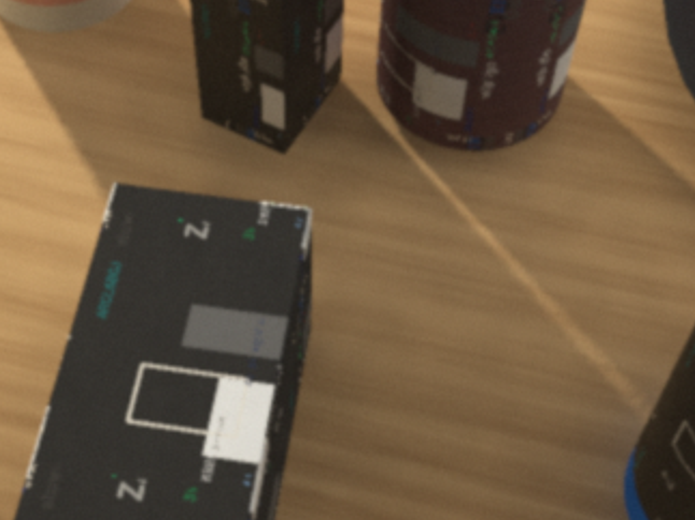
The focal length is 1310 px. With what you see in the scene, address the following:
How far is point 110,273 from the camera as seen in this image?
1.289 ft

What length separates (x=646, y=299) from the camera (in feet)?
1.577

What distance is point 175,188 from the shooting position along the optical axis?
1.651 ft

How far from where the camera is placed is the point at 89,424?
14.34 inches

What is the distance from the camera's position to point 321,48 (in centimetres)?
50.0
